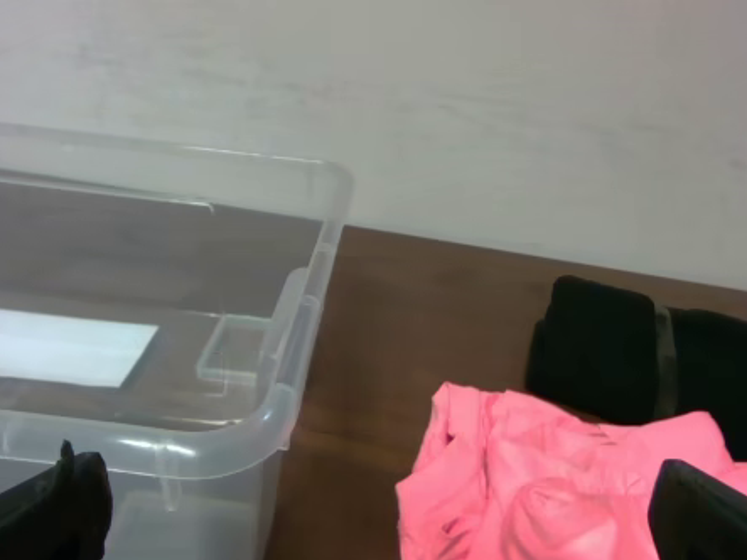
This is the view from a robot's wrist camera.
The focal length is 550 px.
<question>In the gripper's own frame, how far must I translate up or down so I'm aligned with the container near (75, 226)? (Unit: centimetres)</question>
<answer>4.2 centimetres down</answer>
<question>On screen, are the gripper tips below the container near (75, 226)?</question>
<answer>yes</answer>
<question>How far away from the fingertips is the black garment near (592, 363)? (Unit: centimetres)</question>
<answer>around 32.5 centimetres</answer>
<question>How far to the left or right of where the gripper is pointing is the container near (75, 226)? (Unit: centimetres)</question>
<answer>22.0 centimetres left</answer>
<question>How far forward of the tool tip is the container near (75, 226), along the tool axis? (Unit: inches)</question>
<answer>around 11.9 inches</answer>
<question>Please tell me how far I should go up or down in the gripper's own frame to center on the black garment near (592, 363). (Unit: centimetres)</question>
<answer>12.8 centimetres down</answer>
